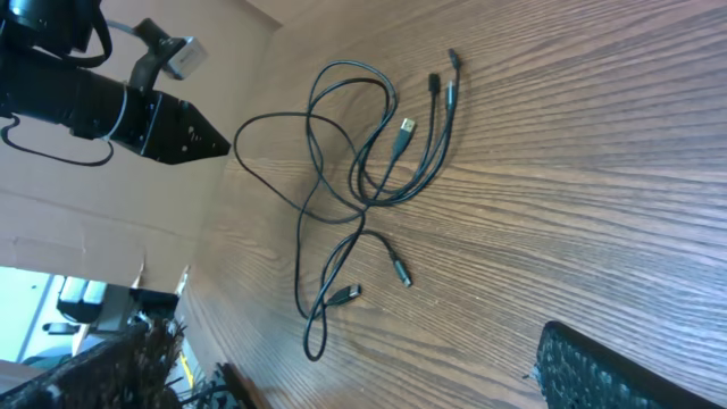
**Is pixel (599,264) nearer the camera than pixel (375,316) is?**
yes

**Please estimate how far pixel (299,240) lies from pixel (180,101).**
10.6 inches

**Guess how far pixel (299,240) is from the lens.**
22.1 inches

**Does pixel (579,387) sit beyond the 2 inches mark from the camera?**
yes

**Find the real distance, not the image one, between pixel (172,191) and pixel (579,387).**
39.2 inches

